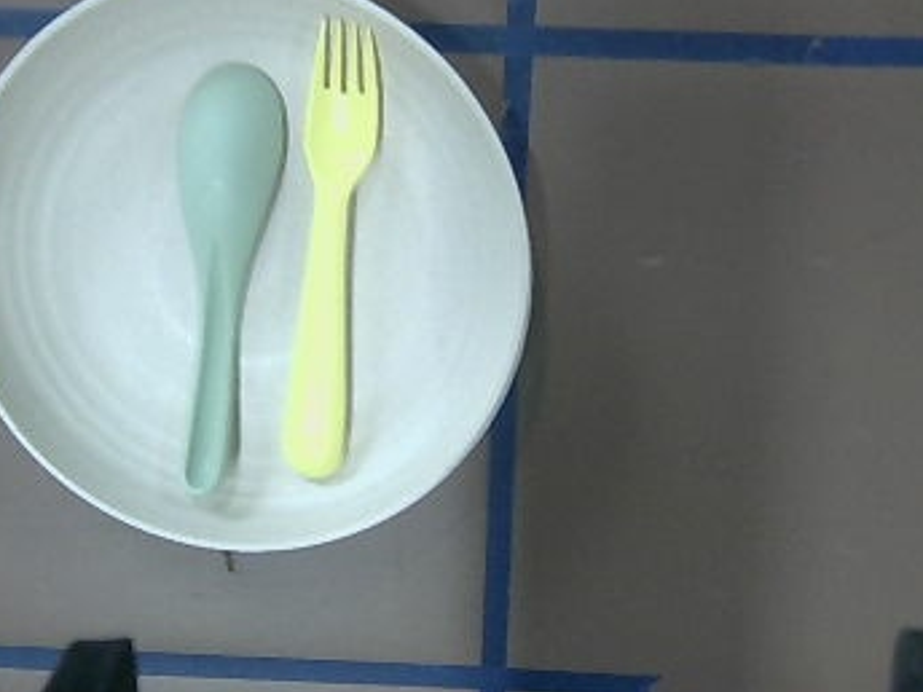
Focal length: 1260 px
> Would a person facing the camera need to reach to their left to get the spoon @ [234, 113]?
no
> Splitting the image down the middle, would the right piece hold more or less of the spoon @ [234, 113] than the left piece?
less
